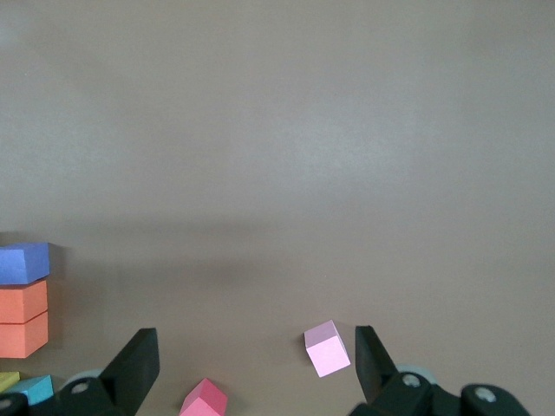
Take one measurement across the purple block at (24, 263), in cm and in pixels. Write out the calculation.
Real size ≈ 7.3 cm
Edge pixels: (24, 243), (24, 283)
Apparent size = 283 - 243 = 40 px
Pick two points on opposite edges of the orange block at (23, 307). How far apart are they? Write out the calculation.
Real size ≈ 6.5 cm
Edge pixels: (23, 285), (23, 322)
Apparent size = 322 - 285 = 37 px
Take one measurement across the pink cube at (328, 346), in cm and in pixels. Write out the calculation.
Real size ≈ 6.2 cm
Edge pixels: (309, 356), (341, 341)
Apparent size = √((341 - 309)² + (356 - 341)²) = 35 px
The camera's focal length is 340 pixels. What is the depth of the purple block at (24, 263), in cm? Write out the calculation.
Distance from the camera = focal length · real size / apparent size = 340 · 7.3 / 40 = 62.0 cm
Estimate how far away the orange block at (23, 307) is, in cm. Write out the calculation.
Distance from the camera = focal length · real size / apparent size = 340 · 6.5 / 37 = 59.7 cm
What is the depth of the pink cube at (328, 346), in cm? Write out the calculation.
Distance from the camera = focal length · real size / apparent size = 340 · 6.2 / 35 = 60.2 cm
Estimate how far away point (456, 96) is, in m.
0.602
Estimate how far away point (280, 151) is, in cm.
61.3
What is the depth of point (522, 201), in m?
0.618
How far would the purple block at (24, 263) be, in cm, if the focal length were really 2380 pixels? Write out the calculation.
Distance from the camera = focal length · real size / apparent size = 2380 · 7.3 / 40 = 434.4 cm
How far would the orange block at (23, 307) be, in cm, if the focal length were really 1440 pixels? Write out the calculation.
Distance from the camera = focal length · real size / apparent size = 1440 · 6.5 / 37 = 253.0 cm
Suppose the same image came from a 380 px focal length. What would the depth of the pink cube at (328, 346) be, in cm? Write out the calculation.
Distance from the camera = focal length · real size / apparent size = 380 · 6.2 / 35 = 67.3 cm
